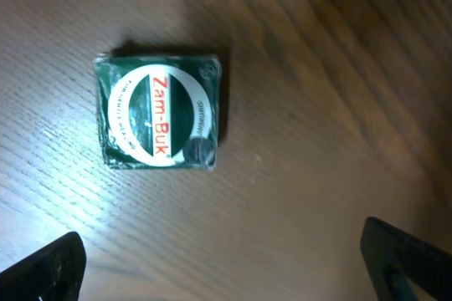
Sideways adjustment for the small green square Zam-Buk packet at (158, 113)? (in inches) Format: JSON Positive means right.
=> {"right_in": -1.2}
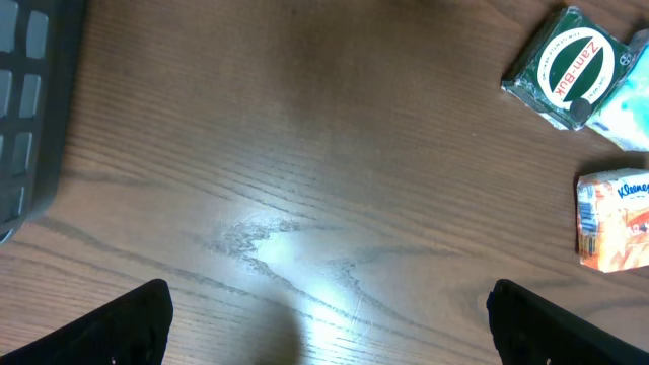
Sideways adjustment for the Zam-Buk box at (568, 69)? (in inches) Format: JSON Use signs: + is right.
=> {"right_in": 6.8}
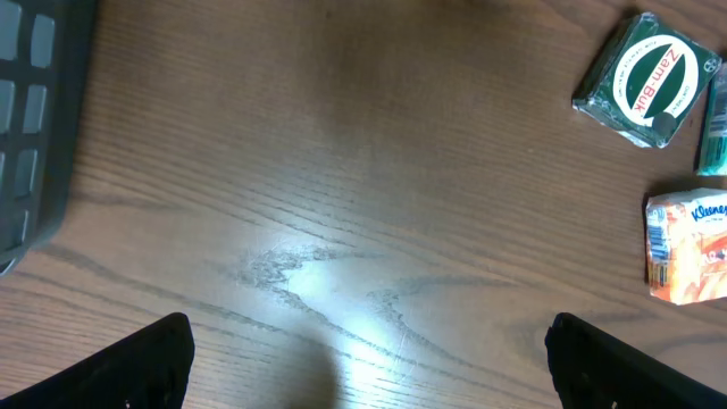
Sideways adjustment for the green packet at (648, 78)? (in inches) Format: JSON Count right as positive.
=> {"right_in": 7.0}
